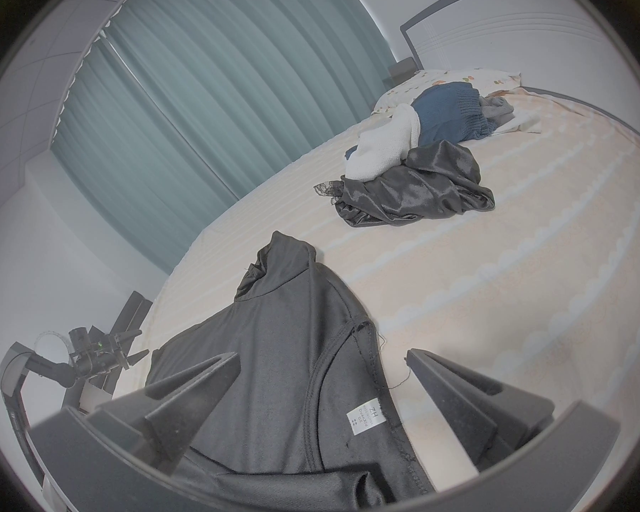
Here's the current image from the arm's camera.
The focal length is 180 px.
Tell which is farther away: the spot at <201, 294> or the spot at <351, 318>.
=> The spot at <201, 294>
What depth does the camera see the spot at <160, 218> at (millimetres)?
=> 1584 mm
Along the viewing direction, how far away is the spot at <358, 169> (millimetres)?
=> 289 mm
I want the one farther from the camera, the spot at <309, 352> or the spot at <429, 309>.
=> The spot at <309, 352>
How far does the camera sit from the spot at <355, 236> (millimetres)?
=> 274 mm
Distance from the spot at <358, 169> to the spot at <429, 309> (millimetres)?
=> 239 mm
